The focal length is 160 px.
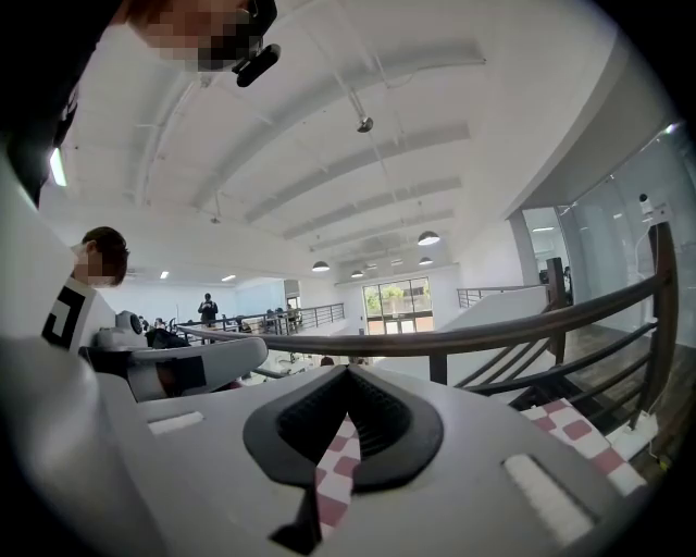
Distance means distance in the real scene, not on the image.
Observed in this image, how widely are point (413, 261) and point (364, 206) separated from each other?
2.486 metres

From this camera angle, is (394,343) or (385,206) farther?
(385,206)

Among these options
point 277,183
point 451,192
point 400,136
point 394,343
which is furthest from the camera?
point 451,192

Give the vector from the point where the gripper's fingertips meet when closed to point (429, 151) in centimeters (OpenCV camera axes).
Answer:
(148.3, -245.2, 230.1)

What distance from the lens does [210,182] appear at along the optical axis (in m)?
2.270

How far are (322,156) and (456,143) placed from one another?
2439 mm

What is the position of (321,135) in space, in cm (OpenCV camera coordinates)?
(-43.3, -229.2, 207.0)

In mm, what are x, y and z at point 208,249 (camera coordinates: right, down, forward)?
(-3430, -780, 3274)

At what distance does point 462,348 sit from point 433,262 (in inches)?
204.58

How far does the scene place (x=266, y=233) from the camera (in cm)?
453.4

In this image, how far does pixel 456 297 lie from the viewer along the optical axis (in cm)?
457.1

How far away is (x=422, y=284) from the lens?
16.702 feet

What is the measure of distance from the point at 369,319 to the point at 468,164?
5011 mm

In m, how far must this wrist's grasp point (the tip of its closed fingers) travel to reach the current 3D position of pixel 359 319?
5.535

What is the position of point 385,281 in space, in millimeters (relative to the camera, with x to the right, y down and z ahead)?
(1226, -12, 5457)

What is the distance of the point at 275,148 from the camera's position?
83.16 inches

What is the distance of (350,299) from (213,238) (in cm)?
444.0

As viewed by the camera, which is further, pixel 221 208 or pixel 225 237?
pixel 225 237

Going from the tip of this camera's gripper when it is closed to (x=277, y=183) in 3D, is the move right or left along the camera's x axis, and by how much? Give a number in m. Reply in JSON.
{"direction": "left", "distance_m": 1.444}

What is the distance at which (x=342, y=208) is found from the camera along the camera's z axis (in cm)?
415.4

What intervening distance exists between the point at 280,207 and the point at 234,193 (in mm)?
1098

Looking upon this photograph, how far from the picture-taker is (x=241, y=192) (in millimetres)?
2842

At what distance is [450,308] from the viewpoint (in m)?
4.639

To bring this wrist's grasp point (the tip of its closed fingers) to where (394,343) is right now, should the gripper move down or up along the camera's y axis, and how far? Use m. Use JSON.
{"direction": "down", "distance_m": 0.158}

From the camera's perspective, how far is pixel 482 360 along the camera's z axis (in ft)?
4.505

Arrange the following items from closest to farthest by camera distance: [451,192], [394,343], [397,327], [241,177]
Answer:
[394,343] < [241,177] < [451,192] < [397,327]
